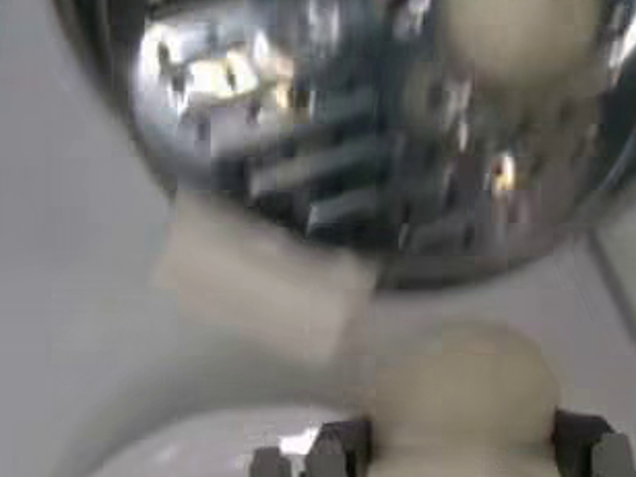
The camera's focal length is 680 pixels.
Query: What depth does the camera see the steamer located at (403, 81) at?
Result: 0.341 meters
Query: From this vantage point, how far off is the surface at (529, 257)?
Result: 0.260 meters
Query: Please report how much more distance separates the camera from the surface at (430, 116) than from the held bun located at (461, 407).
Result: 0.116 meters
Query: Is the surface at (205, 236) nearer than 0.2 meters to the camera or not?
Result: no
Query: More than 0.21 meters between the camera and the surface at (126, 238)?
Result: yes
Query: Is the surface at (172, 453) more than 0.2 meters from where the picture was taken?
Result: yes
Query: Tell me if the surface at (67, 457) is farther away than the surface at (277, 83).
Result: yes
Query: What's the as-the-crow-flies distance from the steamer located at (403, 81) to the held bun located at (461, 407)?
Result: 0.180 meters
